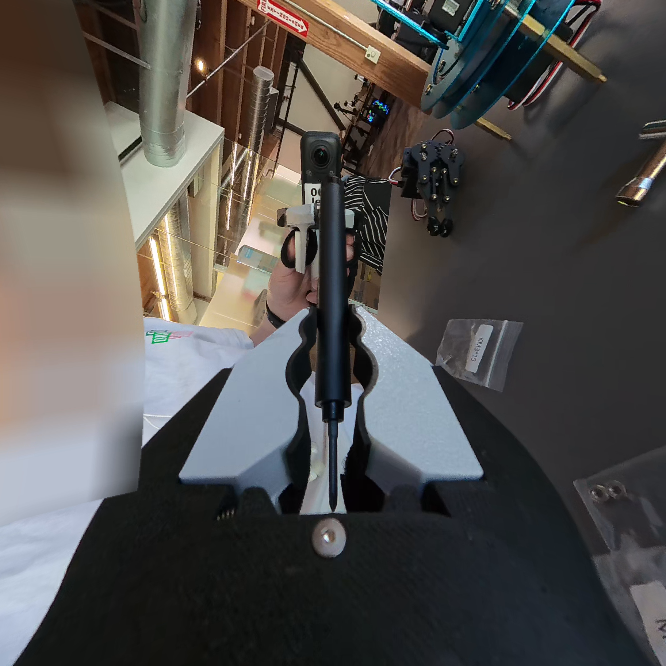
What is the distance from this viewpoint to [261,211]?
10.922ft

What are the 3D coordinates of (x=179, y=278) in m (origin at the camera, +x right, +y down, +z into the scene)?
(-2.367, -0.833, 4.533)

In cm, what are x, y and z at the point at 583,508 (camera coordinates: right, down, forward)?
(9.1, 6.4, 10.6)

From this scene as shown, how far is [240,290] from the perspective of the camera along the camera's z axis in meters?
2.774

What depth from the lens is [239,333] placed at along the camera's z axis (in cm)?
41.9

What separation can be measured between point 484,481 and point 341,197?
15.1cm

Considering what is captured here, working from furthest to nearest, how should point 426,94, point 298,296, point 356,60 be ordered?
1. point 356,60
2. point 298,296
3. point 426,94

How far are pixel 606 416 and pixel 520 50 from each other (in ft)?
0.623

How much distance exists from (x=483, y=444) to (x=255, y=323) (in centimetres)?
274.1

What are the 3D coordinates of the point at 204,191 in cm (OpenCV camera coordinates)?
(-177.0, -195.4, 406.5)

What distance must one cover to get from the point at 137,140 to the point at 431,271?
12.125ft

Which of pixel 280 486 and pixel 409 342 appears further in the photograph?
pixel 409 342

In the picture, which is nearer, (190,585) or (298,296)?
(190,585)

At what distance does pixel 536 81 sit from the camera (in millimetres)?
199

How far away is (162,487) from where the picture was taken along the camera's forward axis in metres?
0.062

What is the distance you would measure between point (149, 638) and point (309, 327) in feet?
0.319

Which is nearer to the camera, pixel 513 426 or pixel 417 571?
pixel 417 571

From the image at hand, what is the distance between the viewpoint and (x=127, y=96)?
307.2cm

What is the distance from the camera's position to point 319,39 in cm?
266.0

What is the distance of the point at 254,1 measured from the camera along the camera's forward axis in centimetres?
253.1

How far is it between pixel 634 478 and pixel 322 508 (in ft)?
0.737

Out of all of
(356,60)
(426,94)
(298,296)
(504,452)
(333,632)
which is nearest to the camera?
(333,632)

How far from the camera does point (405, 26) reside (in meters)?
2.043
